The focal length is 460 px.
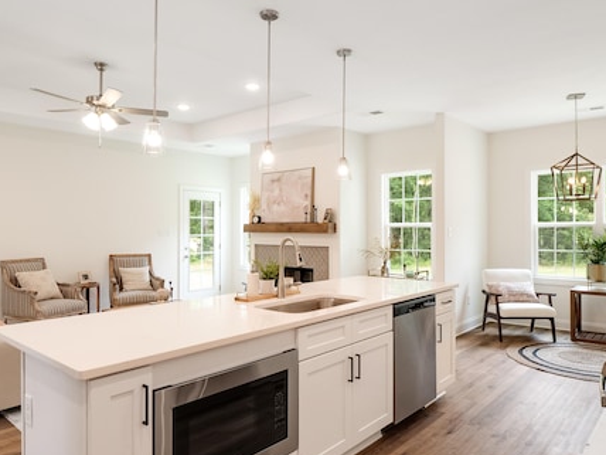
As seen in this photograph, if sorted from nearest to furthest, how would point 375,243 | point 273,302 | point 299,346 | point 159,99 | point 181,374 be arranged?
point 181,374, point 299,346, point 273,302, point 159,99, point 375,243

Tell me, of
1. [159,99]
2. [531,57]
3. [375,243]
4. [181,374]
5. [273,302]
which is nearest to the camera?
[181,374]

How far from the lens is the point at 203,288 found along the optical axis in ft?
27.0

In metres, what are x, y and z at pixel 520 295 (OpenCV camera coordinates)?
(2.72, 0.85, 5.66)

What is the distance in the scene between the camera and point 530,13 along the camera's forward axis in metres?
3.01

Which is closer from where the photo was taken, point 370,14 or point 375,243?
point 370,14

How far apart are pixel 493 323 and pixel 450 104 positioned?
317 cm

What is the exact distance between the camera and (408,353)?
314 cm

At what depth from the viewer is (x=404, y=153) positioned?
6488 mm

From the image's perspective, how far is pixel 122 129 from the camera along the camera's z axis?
6323 mm

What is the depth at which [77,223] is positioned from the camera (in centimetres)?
653

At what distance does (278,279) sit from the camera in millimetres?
3115

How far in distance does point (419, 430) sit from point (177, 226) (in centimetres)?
566

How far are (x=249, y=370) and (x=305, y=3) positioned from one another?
228 cm

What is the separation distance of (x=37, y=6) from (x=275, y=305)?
263 cm

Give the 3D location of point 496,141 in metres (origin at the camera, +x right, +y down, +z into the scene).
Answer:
(2.79, -1.25, 6.57)

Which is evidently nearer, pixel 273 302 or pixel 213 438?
pixel 213 438

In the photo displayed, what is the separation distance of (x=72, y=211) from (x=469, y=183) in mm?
5484

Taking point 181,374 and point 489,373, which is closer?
point 181,374

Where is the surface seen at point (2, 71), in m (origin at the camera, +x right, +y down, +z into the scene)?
(-3.02, -1.56, 4.68)

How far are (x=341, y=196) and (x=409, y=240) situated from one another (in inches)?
46.9

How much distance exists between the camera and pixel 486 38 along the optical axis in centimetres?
343

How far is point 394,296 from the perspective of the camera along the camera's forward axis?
3079 mm
